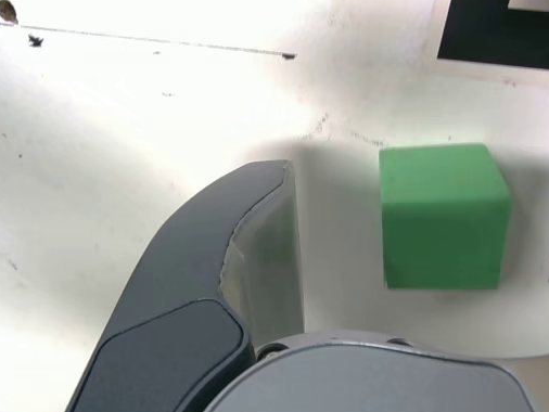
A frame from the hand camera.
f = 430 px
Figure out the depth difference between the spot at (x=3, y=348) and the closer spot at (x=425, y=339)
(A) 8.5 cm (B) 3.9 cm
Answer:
(A) 8.5 cm
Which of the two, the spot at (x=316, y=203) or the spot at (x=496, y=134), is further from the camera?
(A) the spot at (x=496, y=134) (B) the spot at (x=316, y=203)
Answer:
(B) the spot at (x=316, y=203)
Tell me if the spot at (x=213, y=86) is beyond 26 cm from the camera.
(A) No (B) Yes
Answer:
(A) No
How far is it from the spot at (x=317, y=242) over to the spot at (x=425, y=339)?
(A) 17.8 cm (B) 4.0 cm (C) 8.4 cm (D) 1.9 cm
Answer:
(C) 8.4 cm
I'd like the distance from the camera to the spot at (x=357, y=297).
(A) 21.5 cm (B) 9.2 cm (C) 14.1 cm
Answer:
(A) 21.5 cm
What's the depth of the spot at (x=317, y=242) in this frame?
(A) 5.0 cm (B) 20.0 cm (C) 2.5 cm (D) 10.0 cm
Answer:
(B) 20.0 cm
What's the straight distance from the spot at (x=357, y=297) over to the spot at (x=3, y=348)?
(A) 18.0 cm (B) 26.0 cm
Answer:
(B) 26.0 cm
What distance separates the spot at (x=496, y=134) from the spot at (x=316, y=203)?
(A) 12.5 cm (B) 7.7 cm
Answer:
(B) 7.7 cm
